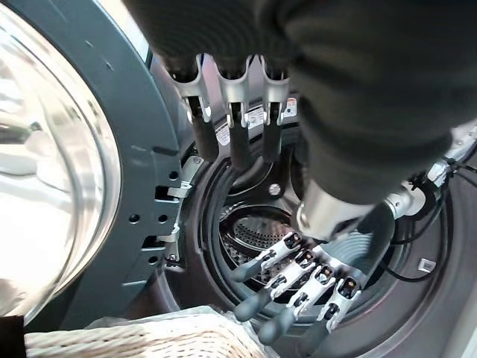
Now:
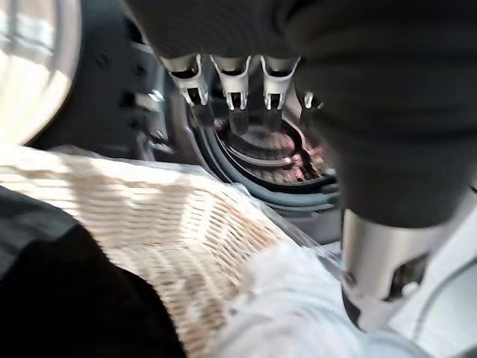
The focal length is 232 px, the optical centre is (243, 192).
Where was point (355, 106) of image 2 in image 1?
on the gripper
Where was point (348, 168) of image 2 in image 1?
on the gripper
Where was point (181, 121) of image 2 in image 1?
[192, 238]
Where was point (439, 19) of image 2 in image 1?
on the gripper
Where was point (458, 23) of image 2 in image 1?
on the gripper
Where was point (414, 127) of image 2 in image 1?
on the gripper
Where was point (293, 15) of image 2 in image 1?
on the gripper
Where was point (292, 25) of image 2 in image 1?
on the gripper
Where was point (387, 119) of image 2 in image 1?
on the gripper
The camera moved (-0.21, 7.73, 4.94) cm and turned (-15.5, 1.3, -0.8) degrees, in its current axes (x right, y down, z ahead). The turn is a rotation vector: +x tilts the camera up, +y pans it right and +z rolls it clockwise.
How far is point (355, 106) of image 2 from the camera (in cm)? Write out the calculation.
Same point in image 1: it moves with the camera, so can't triangulate
Estimated depth ≈ 5.3 cm
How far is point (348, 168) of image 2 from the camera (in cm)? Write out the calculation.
Same point in image 1: it moves with the camera, so can't triangulate
Estimated depth ≈ 6.5 cm
